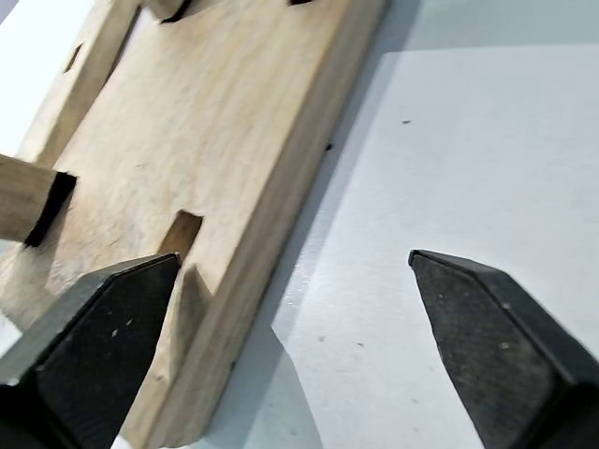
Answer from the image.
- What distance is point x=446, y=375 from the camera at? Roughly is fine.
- 3 in
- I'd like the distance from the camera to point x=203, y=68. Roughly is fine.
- 6 in
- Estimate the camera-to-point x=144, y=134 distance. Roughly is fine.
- 6 in
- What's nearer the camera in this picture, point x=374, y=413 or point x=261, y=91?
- Point x=374, y=413
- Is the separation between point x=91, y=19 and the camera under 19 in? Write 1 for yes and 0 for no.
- 1
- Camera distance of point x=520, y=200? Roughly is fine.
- 4 in
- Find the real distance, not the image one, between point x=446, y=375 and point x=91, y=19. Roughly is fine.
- 14 in
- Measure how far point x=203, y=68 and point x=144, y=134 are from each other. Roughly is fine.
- 2 in
